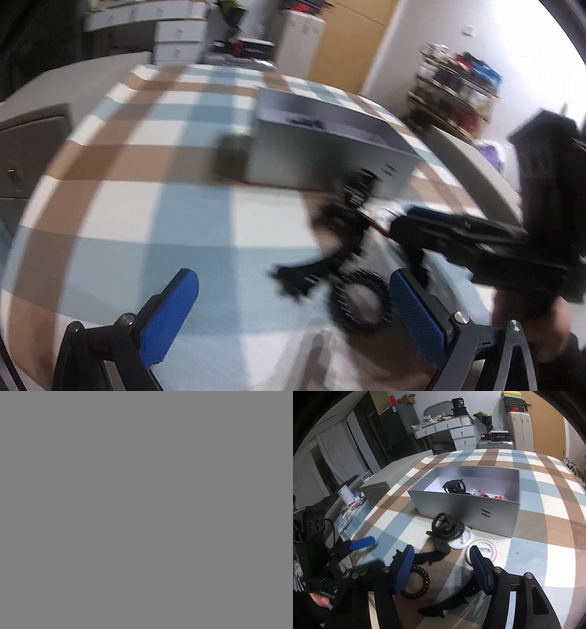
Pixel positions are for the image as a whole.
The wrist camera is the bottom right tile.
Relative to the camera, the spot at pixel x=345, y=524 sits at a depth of 59.7 cm.
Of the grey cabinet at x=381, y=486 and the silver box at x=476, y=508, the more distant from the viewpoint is the grey cabinet.
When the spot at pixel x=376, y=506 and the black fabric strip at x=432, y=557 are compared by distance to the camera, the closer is the black fabric strip at x=432, y=557.
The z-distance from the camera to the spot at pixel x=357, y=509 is 69.8 cm.
